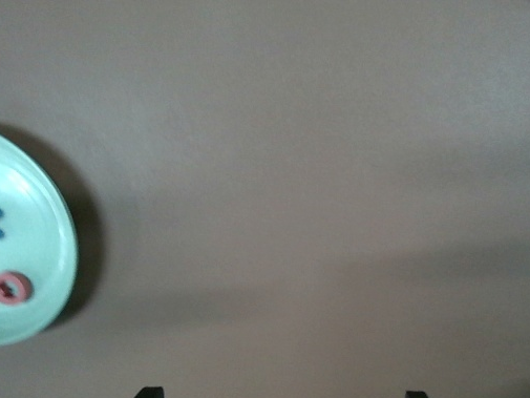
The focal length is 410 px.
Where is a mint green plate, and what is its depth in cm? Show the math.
Pixel: (38, 246)
Edge pixels: (24, 153), (24, 338)
Apparent size = 338 - 153 = 185 px
Actual size ~ 16.5 cm
Distance = focal length * actual size / apparent size = 410 * 16.5 / 185 = 36.6 cm
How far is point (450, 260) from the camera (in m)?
0.371
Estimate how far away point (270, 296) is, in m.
0.382
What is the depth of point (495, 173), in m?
0.350
